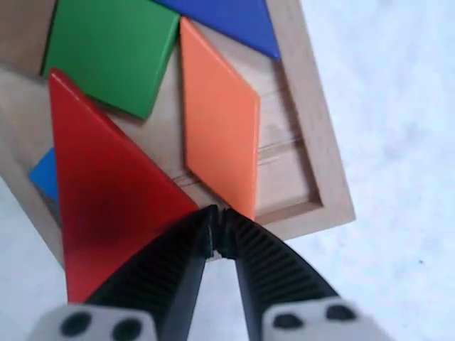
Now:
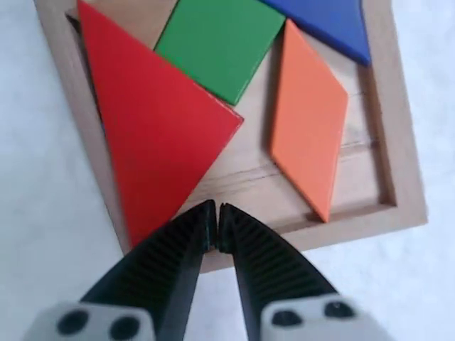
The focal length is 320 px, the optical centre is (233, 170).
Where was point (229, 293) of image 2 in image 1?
hidden
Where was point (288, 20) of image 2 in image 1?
[183, 19]
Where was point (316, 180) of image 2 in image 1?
[237, 188]
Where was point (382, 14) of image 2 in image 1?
[287, 0]
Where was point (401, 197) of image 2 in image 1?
[326, 196]
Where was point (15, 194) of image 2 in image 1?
out of view
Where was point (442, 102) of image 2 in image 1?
[367, 91]
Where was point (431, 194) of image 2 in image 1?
[361, 187]
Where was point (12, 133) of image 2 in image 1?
out of view
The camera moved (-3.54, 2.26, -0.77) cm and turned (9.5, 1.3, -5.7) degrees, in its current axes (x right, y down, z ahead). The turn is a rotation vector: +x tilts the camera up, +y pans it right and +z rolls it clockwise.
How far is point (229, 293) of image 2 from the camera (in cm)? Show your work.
Match in image 1: hidden, so can't triangulate
Depth by eye ≈ 14.5 cm
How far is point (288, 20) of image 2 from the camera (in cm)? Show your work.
Match in image 1: (183, 19)
Lens distortion: small
With the camera's turn undone = (183, 19) rotated by (-9.5, -1.3, 5.7) degrees = (191, 75)
Parallax in x = 191 − 288 = -97 px
Pixels from centre = 191 − 233 = -42 px
Depth = (focal length × move right − pixels from centre × move ahead) ÷ parallax = (320 × (-3.54) − (-42) × (-0.77)) ÷ (-97) = (-1132.8 − 32.34) ÷ (-97) = -1165.14 ÷ (-97) = 12.0 cm
